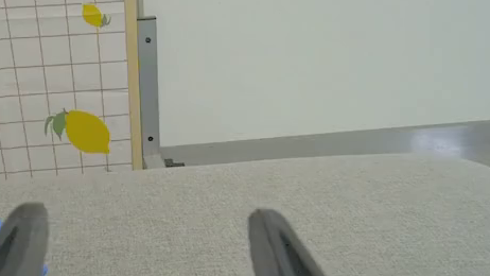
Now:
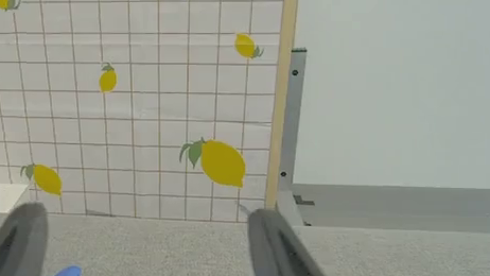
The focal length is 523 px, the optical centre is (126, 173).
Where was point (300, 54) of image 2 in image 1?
[151, 22]
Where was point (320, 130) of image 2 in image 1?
[178, 92]
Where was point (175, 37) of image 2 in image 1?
[22, 11]
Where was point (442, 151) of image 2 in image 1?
[286, 102]
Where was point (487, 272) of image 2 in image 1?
[285, 184]
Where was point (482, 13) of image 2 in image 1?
out of view
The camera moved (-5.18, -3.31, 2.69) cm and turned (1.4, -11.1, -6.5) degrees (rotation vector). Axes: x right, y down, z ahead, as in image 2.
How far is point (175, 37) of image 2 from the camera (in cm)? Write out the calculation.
Same point in image 1: (22, 11)
Lens distortion: small
Corrected for the turn = (22, 11) rotated by (-1.4, 11.1, 6.5) degrees = (143, 23)
Parallax in x = 143 - 175 = -32 px
Pixels from centre = 143 - 126 = 17 px
Depth = (focal length · move right - pixels from centre · move ahead) / parallax = (523 · (-5.18) - 17 · 2.69) / (-32) = (-2709.14 - 45.73) / (-32) = -2754.87 / (-32) = 86.1 cm
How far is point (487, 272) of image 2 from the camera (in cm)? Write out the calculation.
Same point in image 1: (285, 184)
Lens distortion: too large to triangulate
Estimated depth ≈ 38.0 cm
